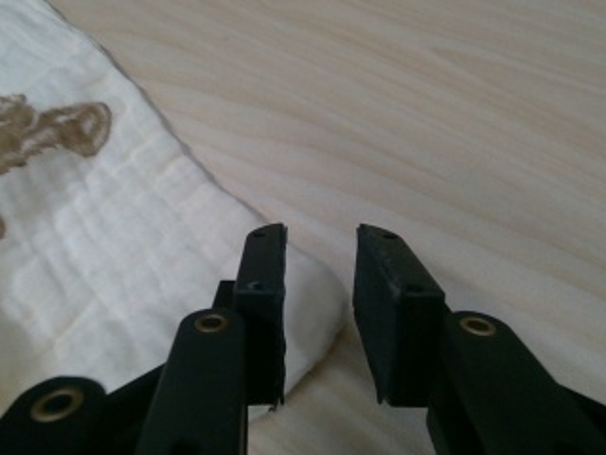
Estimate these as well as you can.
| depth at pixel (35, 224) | 14.1 cm. |
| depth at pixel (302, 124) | 15.6 cm. |
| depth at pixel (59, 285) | 13.2 cm. |
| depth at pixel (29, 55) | 17.7 cm. |
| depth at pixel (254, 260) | 8.3 cm. |
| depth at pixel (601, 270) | 13.0 cm. |
